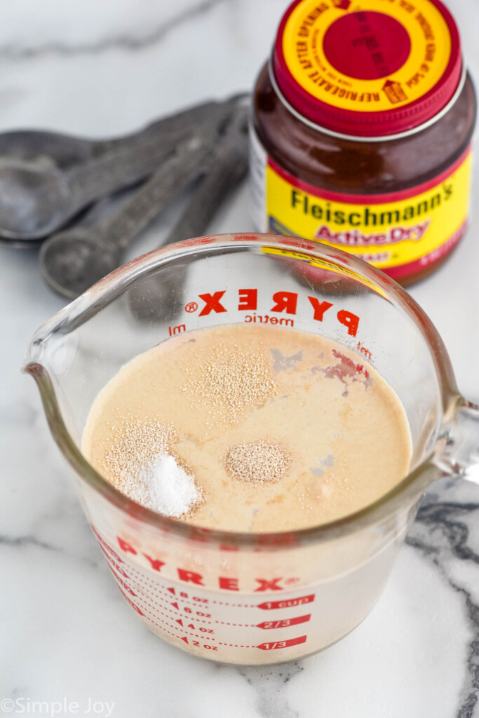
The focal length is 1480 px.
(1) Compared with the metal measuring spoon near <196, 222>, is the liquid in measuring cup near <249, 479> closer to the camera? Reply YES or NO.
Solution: YES
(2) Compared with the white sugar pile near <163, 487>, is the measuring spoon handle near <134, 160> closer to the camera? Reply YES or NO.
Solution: NO
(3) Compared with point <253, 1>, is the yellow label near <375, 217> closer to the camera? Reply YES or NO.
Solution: YES
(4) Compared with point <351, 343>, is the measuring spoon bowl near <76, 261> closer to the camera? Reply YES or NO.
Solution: NO
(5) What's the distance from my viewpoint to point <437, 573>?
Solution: 39.5 cm
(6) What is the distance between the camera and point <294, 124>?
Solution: 39.9 cm
